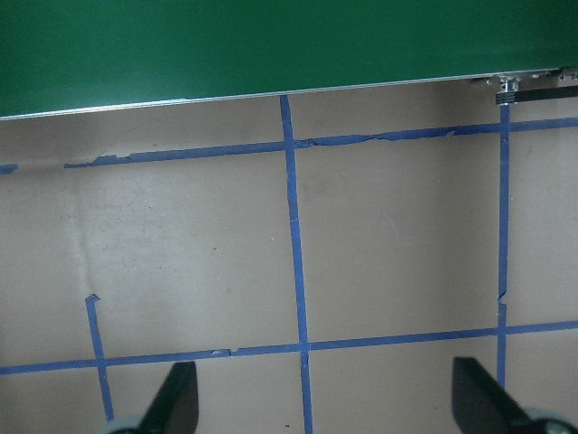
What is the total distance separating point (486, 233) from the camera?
485 millimetres

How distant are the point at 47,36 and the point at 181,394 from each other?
1.252 ft

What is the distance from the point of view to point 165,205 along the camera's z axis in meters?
0.475

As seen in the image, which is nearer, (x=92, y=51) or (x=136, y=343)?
(x=92, y=51)

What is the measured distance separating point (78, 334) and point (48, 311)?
44 millimetres

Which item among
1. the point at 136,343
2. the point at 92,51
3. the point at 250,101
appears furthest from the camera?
the point at 136,343

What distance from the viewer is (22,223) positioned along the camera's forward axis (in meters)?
0.477

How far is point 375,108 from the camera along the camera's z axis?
1.506ft

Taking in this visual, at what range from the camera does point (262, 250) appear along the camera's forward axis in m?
0.486

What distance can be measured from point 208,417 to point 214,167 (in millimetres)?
311

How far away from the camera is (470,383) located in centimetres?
13.0

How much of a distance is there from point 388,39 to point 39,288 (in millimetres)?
471

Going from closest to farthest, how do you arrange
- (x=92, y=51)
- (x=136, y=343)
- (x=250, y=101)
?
(x=92, y=51) < (x=250, y=101) < (x=136, y=343)

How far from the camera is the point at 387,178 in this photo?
0.473m

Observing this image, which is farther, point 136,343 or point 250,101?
point 136,343

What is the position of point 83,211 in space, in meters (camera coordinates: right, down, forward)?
(-0.238, -0.006, 0.475)

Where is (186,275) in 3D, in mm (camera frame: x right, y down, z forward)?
(-125, 69, 490)

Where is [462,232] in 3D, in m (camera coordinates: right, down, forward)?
(0.197, 0.019, 0.485)

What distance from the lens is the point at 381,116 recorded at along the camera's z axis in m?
0.460

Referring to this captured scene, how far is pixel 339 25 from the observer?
1.238 feet

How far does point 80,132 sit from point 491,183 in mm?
463

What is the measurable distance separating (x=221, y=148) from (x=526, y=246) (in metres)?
0.370
